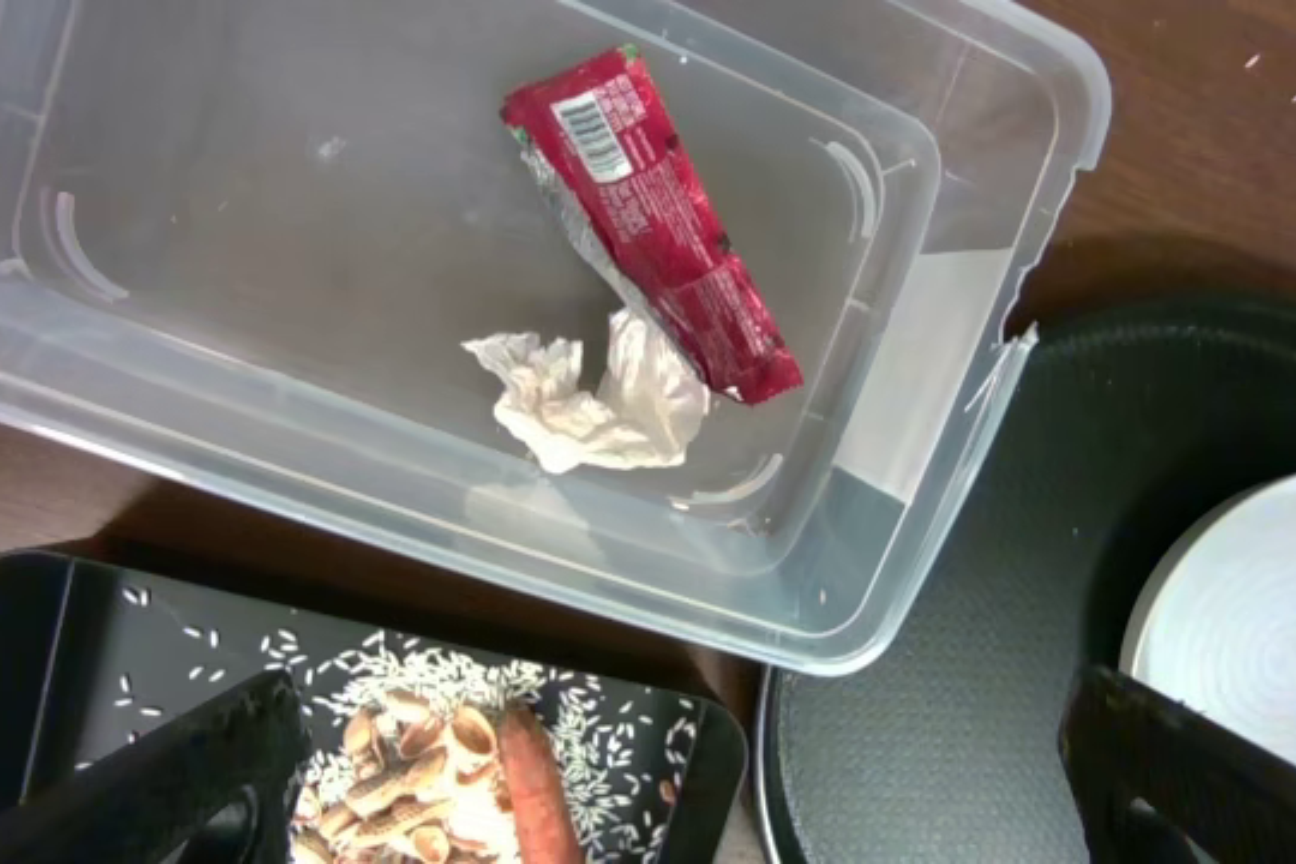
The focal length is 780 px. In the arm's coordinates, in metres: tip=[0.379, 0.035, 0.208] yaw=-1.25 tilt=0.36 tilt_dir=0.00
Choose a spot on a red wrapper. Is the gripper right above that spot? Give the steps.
Red wrapper: at (589, 121)
Going straight down, the gripper lands at: (626, 469)
Error right in the image ≈ -0.011 m
Error up in the image ≈ 0.121 m
Image right, in the arm's axes = (cos(yaw), sin(yaw)) = (cos(-1.25), sin(-1.25)) = (0.315, -0.949)
Image up, in the arm's axes = (-sin(yaw), cos(yaw)) = (0.949, 0.315)
Move = error right × image right + error up × image up = -0.011 × (0.315, -0.949) + 0.121 × (0.949, 0.315) = (0.111, 0.049) m
New position = tip + move = (0.379, 0.035) + (0.111, 0.049) = (0.490, 0.084) m
Distance to move = √(0.111² + 0.049²) = 0.121 m
Lined up (within 0.02 m)? 0.121 ≥ 0.02, so no
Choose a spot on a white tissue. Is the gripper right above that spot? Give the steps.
White tissue: at (622, 430)
Going straight down, the gripper lands at: (626, 469)
Error right in the image ≈ -0.001 m
Error up in the image ≈ 0.014 m
Image right, in the arm's axes = (cos(yaw), sin(yaw)) = (cos(-1.25), sin(-1.25)) = (0.315, -0.949)
Image up, in the arm's axes = (-sin(yaw), cos(yaw)) = (0.949, 0.315)
Move = error right × image right + error up × image up = -0.001 × (0.315, -0.949) + 0.014 × (0.949, 0.315) = (0.013, 0.005) m
New position = tip + move = (0.379, 0.035) + (0.013, 0.005) = (0.392, 0.040) m
Distance to move = √(0.013² + 0.005²) = 0.014 m
Lined up (within 0.02 m)? 0.014 < 0.02, so yes
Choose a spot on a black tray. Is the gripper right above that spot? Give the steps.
Black tray: at (68, 622)
Going straight down, the gripper lands at: (626, 469)
Error right in the image ≈ -0.208 m
Error up in the image ≈ -0.061 m
Image right, in the arm's axes = (cos(yaw), sin(yaw)) = (cos(-1.25), sin(-1.25)) = (0.315, -0.949)
Image up, in the arm's axes = (-sin(yaw), cos(yaw)) = (0.949, 0.315)
Move = error right × image right + error up × image up = -0.208 × (0.315, -0.949) + (-0.061) × (0.949, 0.315) = (-0.123, 0.178) m
New position = tip + move = (0.379, 0.035) + (-0.123, 0.178) = (0.256, 0.213) m
Distance to move = √((-0.123)² + 0.178²) = 0.216 m
Lined up (within 0.02 m)? 0.216 ≥ 0.02, so no
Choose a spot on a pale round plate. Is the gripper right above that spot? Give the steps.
Pale round plate: at (1294, 620)
Going straight down, the gripper lands at: (626, 469)
Error right in the image ≈ 0.307 m
Error up in the image ≈ -0.079 m
Image right, in the arm's axes = (cos(yaw), sin(yaw)) = (cos(-1.25), sin(-1.25)) = (0.315, -0.949)
Image up, in the arm's axes = (-sin(yaw), cos(yaw)) = (0.949, 0.315)
Move = error right × image right + error up × image up = 0.307 × (0.315, -0.949) + (-0.079) × (0.949, 0.315) = (0.022, -0.316) m
New position = tip + move = (0.379, 0.035) + (0.022, -0.316) = (0.401, -0.281) m
Distance to move = √(0.022² + (-0.316)²) = 0.317 m
Lined up (within 0.02 m)? 0.317 ≥ 0.02, so no
